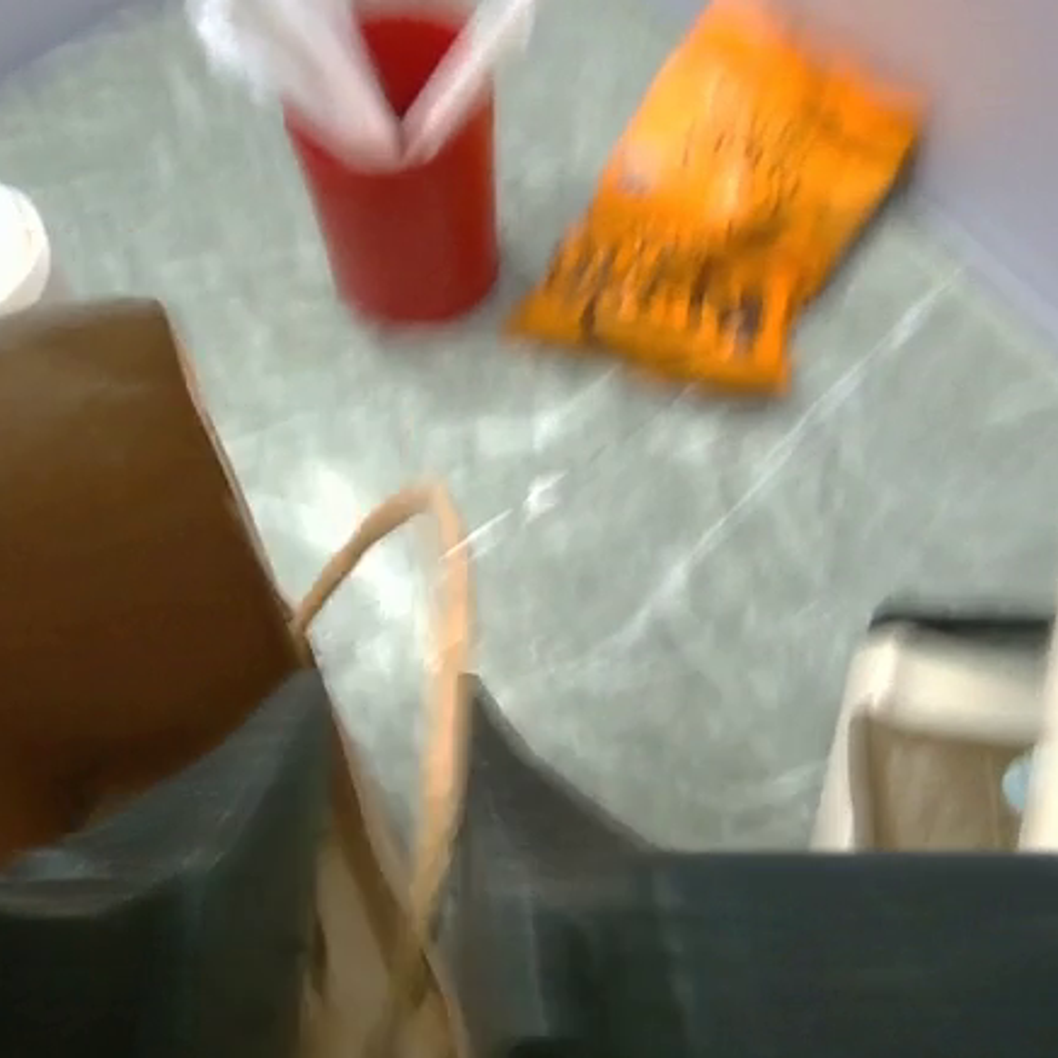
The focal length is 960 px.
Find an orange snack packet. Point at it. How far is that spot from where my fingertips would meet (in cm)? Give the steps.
Where the fingertips would meet: at (383, 694), depth ≈ 14.9 cm
Orange snack packet: at (763, 146), depth ≈ 58.4 cm
Ahead = object depth − fingertip depth = 58.4 − 14.9 = 43.5 cm
Right of the fingertips ≈ 21.9 cm
Down from the fingertips ≈ -28.4 cm
Straight-line distance = √(ahead² + right² + down²) = √(43.5² + 21.9² + (-28.4)²) = 56.4 cm
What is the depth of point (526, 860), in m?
0.08
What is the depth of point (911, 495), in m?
0.53
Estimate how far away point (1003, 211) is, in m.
0.54
